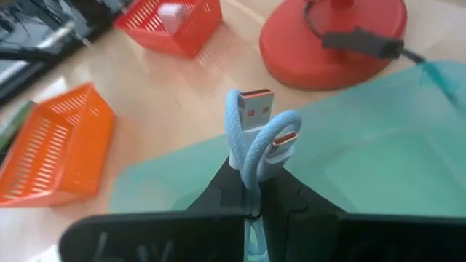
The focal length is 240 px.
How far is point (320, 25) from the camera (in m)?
0.250
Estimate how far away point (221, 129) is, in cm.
26.5
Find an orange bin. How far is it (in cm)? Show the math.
Location: (51, 173)
Edge pixels: (43, 206), (70, 92)
Apparent size = √((70 - 43)² + (206 - 92)²) = 117 px
True size ≈ 15.1 cm
Depth = focal length × true size / apparent size = 240 × 15.1 / 117 = 31.0 cm
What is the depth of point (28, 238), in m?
0.293
